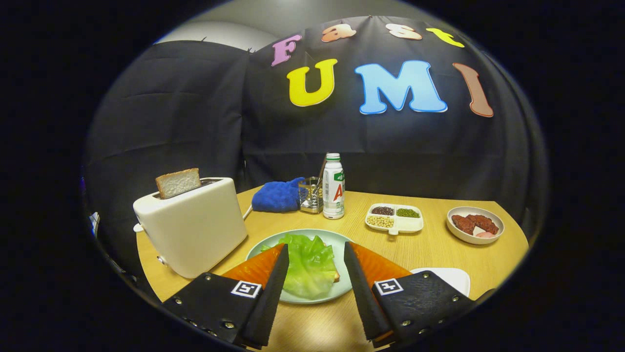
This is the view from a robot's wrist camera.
Based on this photo, what's the distance between the light plate at 337,239 and the point at 297,203 (millimetres)?
=> 245 millimetres
Which of the light plate at 337,239 and the point at 416,192 is at the greater distance from the camera?
=> the point at 416,192
the camera and the point at 358,256 less than 60 millimetres apart? True or false?
=> false
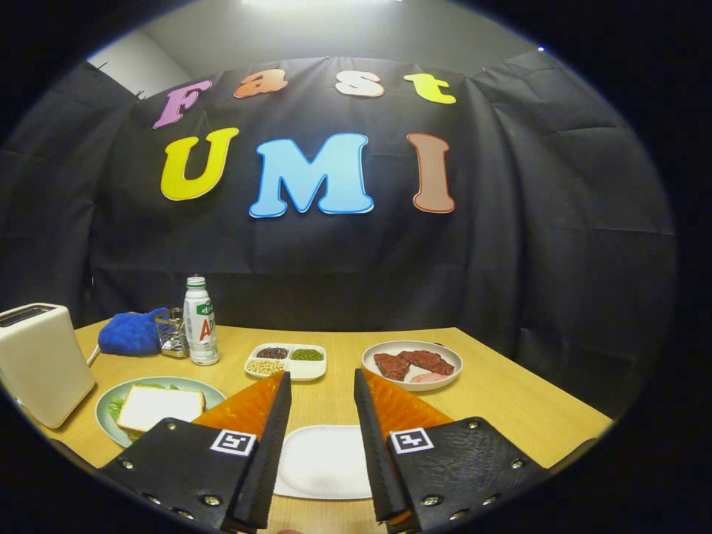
Based on this photo, what's the distance between the bowl at 411,364 and the bottle at 201,320 (millimetres)?
=> 420 millimetres
the camera and the point at 291,348 less than 1000 millimetres apart? True or false?
=> true
